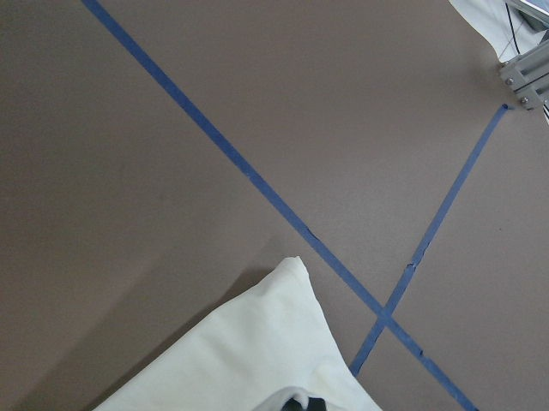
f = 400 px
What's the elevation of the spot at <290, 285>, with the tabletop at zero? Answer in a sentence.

Its height is 1.7cm.

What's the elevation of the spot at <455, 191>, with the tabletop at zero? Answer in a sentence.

It's 0.0cm up.

